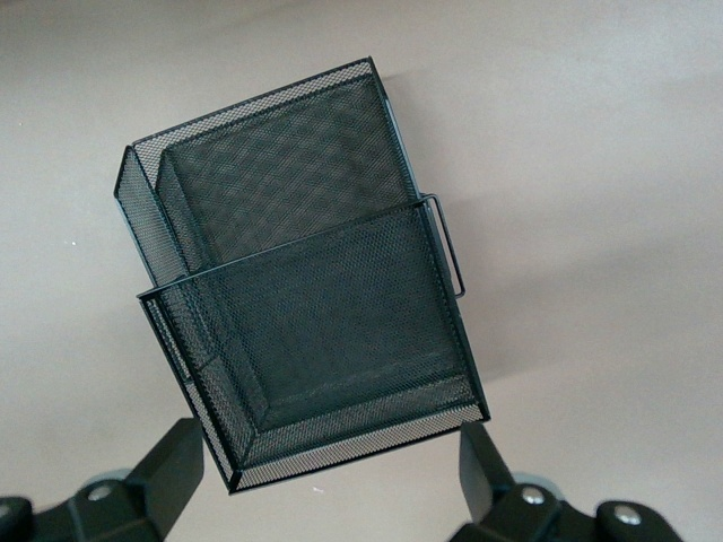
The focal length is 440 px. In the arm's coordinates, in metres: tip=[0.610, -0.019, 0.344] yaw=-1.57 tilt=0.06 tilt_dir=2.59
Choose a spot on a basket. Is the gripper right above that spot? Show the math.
Basket: pixel (302, 313)
Going straight down, the gripper lands at: (361, 275)
Error right in the image ≈ -0.070 m
Error up in the image ≈ -0.044 m
Image right, in the arm's axes = (cos(yaw), sin(yaw)) = (cos(-1.57), sin(-1.57)) = (0.001, -1.000)
Image up, in the arm's axes = (-sin(yaw), cos(yaw)) = (1.000, 0.001)
Move = error right × image right + error up × image up = -0.070 × (0.001, -1.000) + (-0.044) × (1.000, 0.001) = (-0.044, 0.070) m
New position = tip + move = (0.610, -0.019) + (-0.044, 0.070) = (0.566, 0.051) m
Length of the move = √((-0.044)² + 0.070²) = 0.083 m
Lined up (within 0.02 m)? 0.083 ≥ 0.02, so no
